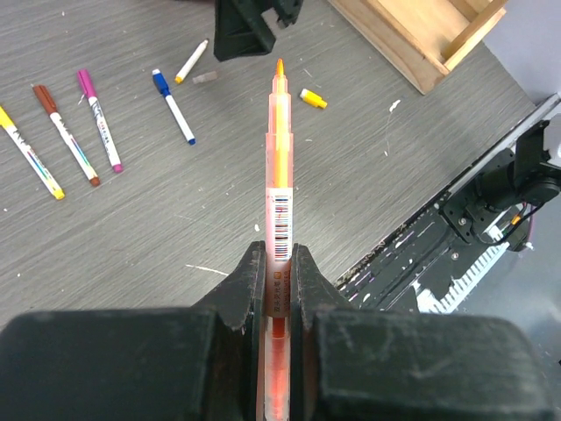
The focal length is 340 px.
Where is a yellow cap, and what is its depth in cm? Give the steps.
Location: (310, 98)
Opposite edges: (300, 93), (326, 106)
Span in pixels = √((326 − 300)² + (106 − 93)²) = 29 px
Physical span ≈ 4.2 cm
Depth = focal length × physical span / span in pixels = 340 × 4.2 / 29 = 49.2 cm
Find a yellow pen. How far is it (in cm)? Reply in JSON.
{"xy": [6, 123], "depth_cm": 37.9}
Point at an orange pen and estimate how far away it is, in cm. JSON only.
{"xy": [279, 136], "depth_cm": 12.0}
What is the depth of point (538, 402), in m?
0.029
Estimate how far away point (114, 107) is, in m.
0.427
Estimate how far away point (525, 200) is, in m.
0.464
